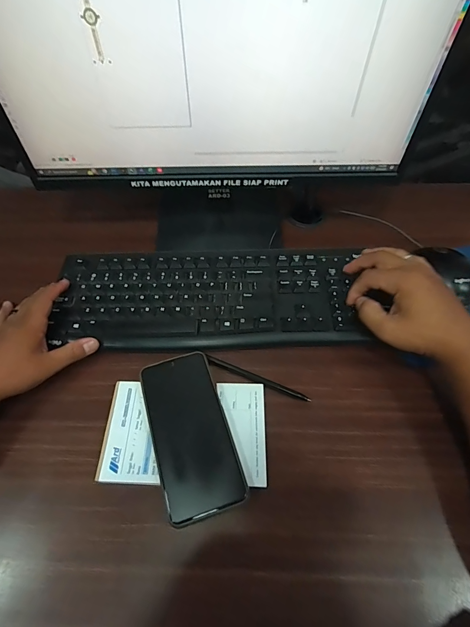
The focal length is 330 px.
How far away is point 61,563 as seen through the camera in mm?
277

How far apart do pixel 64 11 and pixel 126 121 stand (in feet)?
0.335

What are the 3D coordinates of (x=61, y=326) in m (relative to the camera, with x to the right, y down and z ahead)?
(-0.217, 0.017, 0.404)

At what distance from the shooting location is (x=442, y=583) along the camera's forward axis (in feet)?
0.885

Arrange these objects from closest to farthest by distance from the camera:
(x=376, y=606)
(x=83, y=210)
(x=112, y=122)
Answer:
(x=376, y=606) → (x=112, y=122) → (x=83, y=210)

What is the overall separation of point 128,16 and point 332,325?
0.378 m

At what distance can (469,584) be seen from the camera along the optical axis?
269 millimetres

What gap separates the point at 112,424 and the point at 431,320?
0.341 m

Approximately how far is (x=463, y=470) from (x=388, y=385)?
102 millimetres

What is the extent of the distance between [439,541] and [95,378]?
1.252 feet

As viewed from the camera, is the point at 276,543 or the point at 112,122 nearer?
the point at 276,543

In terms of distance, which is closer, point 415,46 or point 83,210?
point 415,46

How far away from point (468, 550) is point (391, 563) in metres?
0.073

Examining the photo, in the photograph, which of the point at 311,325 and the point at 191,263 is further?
the point at 191,263

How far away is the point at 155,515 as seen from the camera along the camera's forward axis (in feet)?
0.984

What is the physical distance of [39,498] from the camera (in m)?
0.308

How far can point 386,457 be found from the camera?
0.325 meters

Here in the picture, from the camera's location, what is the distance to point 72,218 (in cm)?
56.3

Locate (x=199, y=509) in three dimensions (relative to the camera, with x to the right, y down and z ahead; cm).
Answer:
(-3.3, 18.3, 29.3)

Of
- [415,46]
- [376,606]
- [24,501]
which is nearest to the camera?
[376,606]

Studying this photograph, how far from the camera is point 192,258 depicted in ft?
1.508

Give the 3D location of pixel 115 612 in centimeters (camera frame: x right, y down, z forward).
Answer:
(-10.0, 25.0, 25.7)

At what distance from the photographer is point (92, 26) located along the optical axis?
0.330 metres
